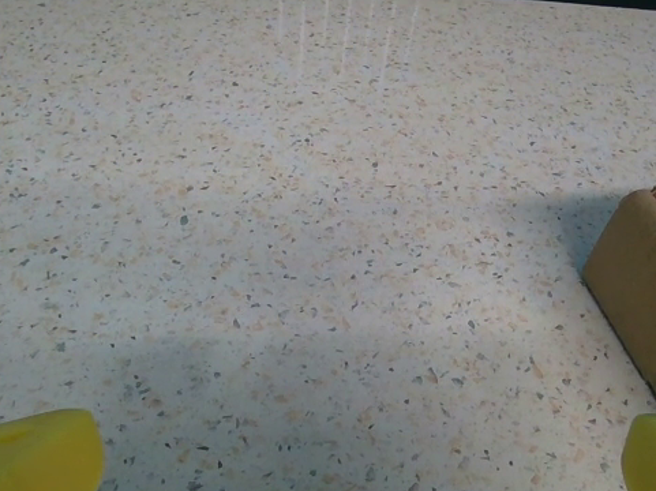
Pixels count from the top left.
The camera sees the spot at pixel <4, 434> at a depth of 3 in.
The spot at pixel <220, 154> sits 10 in from the camera.
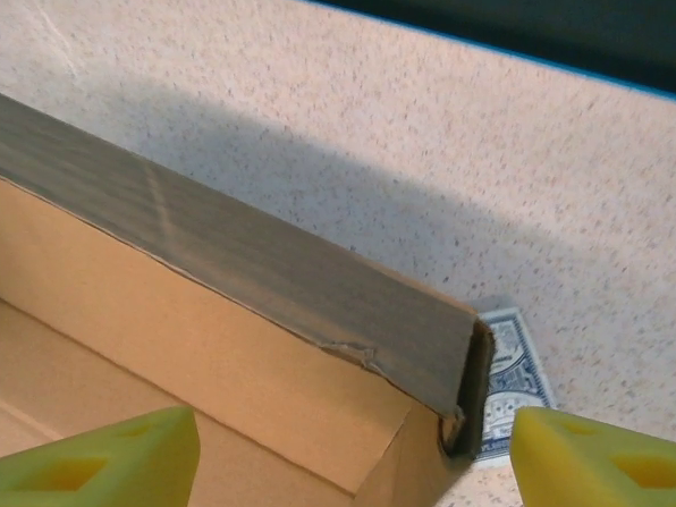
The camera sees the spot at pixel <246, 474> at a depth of 9 in.
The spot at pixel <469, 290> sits 12 in from the camera.
